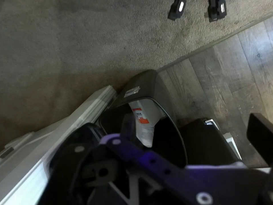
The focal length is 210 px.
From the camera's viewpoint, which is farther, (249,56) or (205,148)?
(249,56)

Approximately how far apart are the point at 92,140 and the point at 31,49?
87.7 centimetres

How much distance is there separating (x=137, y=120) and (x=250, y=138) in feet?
3.31

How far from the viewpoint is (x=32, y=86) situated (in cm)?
145.7

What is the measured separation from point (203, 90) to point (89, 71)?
0.74 meters

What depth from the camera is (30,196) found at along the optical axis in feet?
1.79

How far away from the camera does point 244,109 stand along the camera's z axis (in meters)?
1.31

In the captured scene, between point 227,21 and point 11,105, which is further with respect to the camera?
point 11,105

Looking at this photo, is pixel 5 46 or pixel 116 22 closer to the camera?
pixel 116 22

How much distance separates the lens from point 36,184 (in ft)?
1.88

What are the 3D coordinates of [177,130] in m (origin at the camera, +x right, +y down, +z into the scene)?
(0.157, 0.108, 0.783)

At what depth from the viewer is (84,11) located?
1225 millimetres

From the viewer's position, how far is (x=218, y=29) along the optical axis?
1.15 meters

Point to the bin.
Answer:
(144,82)

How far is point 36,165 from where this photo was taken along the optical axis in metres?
0.61

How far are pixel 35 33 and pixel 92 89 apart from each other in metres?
0.47

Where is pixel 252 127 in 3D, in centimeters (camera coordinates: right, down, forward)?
(8.6, 1.9, 14.8)

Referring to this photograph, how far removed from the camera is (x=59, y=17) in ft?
4.14
